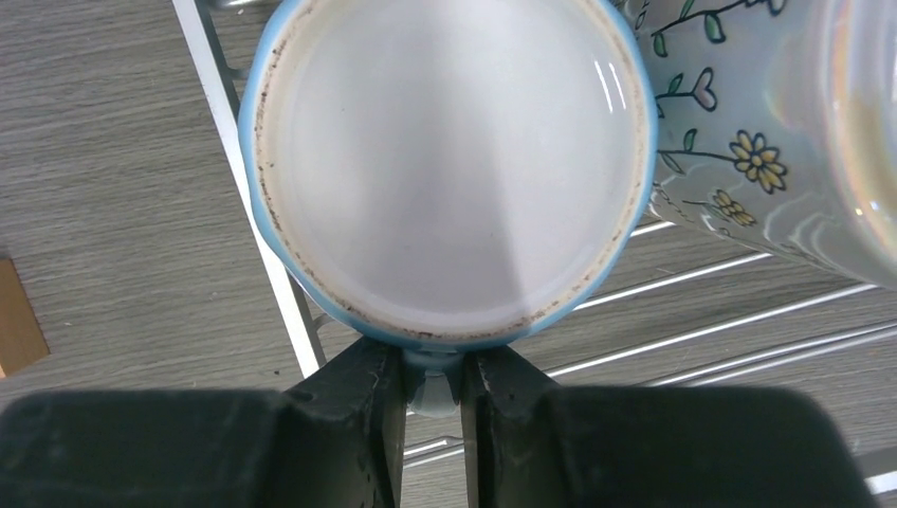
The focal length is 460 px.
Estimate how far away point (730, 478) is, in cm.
3.0
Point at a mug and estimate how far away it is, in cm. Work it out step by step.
Position in the image: (450, 119)
Opposite edges: (249, 176), (651, 176)
Span in pixels = 651 - 249 = 402 px
Physical span ~ 7.7 cm
Distance = focal length * physical span / span in pixels = 460 * 7.7 / 402 = 8.8 cm
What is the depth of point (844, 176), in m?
0.061
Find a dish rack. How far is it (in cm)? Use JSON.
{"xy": [437, 449], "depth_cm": 24.0}
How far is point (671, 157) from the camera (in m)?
0.096
